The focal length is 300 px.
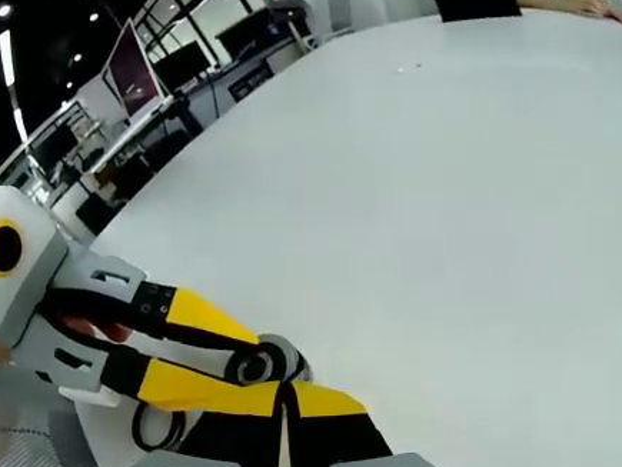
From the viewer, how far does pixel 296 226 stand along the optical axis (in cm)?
23.6

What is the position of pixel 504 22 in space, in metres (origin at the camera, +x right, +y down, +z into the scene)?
(0.466, -0.489, 0.471)

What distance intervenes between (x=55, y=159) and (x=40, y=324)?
3626 millimetres

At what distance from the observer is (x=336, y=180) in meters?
0.259

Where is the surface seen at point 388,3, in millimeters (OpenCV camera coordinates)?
(632, -1746, 1770)

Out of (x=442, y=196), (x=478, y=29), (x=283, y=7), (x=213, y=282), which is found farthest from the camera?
(x=283, y=7)

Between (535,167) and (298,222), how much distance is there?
7.45 inches

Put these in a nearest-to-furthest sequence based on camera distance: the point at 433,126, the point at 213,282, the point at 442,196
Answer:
the point at 442,196 → the point at 213,282 → the point at 433,126

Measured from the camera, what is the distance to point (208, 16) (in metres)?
2.996

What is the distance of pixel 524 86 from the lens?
0.816 feet

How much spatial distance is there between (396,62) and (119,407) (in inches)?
23.69

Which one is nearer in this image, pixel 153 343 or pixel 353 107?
pixel 153 343

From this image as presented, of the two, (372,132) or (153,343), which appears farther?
(372,132)

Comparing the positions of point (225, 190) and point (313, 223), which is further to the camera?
point (225, 190)

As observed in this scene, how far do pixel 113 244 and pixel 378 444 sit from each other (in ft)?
1.555

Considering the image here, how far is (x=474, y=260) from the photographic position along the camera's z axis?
0.148 meters

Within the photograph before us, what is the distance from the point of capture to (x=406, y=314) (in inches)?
5.71

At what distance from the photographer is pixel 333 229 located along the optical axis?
0.216 m

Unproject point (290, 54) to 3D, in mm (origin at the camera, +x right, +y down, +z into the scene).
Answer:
(-137, -1449, 2149)

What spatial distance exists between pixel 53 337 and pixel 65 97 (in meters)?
5.570

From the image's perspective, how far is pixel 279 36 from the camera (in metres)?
2.128

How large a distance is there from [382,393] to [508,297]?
76mm

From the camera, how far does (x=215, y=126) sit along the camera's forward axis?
25.81 inches
